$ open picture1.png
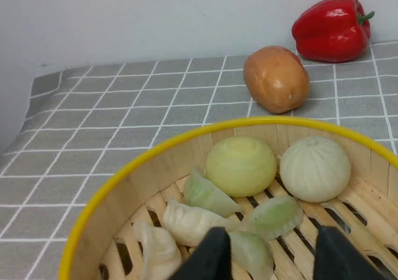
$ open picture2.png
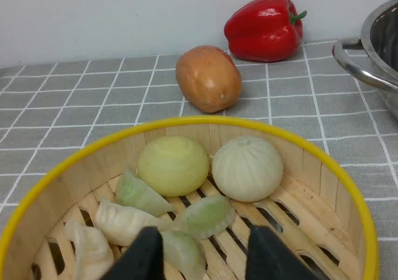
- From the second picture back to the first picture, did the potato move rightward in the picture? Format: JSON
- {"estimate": "yes"}
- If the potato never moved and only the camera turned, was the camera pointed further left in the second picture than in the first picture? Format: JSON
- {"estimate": "no"}
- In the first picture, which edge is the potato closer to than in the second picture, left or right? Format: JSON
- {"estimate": "right"}
